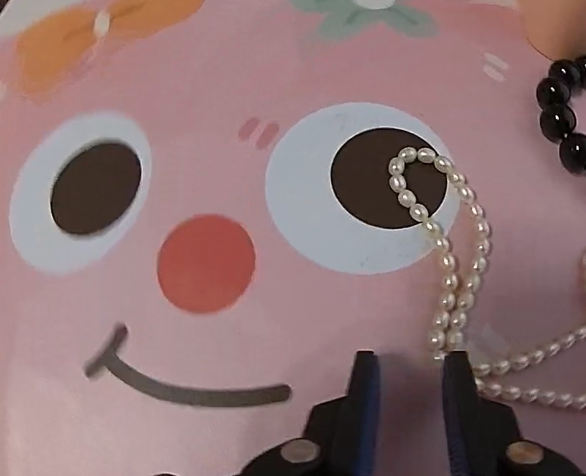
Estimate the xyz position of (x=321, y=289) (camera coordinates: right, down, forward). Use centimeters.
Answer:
(0.9, 1.6, 14.2)

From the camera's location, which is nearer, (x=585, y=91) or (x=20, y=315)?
(x=20, y=315)

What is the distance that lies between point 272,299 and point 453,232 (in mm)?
65

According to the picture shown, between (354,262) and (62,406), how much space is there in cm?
11.3

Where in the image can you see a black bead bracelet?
[556,117]

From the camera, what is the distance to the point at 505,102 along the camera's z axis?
0.168 m

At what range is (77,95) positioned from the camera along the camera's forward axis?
185mm

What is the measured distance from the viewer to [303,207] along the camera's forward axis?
0.506 ft

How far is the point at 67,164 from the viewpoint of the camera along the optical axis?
17.0 cm

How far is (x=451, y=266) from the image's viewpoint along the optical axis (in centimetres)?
14.1

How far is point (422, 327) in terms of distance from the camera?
135 mm

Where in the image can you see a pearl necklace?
(482, 232)

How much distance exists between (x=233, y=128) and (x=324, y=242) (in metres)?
0.059

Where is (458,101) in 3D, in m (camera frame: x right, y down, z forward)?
(0.065, -0.056, 0.169)

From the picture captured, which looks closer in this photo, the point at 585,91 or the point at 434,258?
the point at 434,258

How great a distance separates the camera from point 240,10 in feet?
0.650

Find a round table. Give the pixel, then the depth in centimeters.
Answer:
(38,416), 13.2 centimeters

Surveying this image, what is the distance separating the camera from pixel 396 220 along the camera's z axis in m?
0.150

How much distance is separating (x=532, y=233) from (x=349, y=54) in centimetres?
10.6

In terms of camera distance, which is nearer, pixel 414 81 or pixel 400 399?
pixel 400 399
